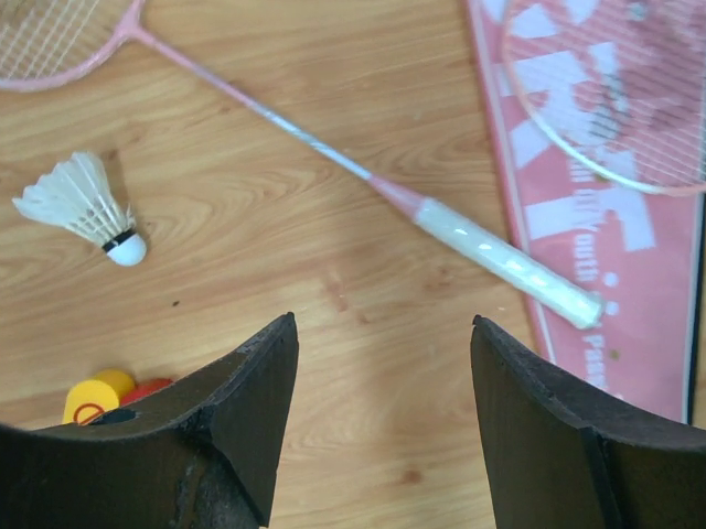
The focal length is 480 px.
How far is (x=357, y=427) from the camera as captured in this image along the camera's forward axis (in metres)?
0.399

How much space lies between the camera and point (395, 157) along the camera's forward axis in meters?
0.391

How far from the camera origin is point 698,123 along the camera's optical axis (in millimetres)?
369

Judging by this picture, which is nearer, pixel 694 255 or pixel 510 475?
pixel 510 475

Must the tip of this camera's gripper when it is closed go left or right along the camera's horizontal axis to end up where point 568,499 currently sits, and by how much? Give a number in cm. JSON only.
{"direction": "right", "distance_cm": 2.1}

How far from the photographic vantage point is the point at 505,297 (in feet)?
1.288

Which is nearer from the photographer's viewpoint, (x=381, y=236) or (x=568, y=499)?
(x=568, y=499)

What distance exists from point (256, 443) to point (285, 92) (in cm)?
34.3

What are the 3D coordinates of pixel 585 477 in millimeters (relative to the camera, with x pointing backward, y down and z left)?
(-61, 29, -31)

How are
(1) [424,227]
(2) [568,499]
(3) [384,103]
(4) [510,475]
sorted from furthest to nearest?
(3) [384,103] > (1) [424,227] > (4) [510,475] > (2) [568,499]

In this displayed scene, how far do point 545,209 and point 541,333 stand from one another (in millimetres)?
101

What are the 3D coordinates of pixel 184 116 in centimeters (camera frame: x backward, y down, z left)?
(-39.3, -11.9, 13.4)

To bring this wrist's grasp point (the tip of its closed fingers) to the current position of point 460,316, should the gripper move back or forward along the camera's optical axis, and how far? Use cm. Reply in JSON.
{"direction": "forward", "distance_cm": 24.5}

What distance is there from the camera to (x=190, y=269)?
1.304 feet

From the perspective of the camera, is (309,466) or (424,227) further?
(309,466)

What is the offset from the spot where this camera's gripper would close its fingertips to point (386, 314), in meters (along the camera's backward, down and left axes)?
(-0.246, 0.023, -0.018)

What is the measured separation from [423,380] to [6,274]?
1.142 feet

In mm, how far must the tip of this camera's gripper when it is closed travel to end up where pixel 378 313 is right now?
248

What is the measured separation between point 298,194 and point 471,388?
0.217m

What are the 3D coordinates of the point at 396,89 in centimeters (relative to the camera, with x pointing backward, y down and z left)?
(-38.9, -14.3, -3.6)

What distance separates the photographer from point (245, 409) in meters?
0.091

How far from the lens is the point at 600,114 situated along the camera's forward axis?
37.1 centimetres

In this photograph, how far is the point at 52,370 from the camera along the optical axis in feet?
1.321

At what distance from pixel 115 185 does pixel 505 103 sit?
0.320 metres

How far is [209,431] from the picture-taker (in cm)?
7.2

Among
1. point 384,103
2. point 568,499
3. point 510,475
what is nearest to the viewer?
point 568,499
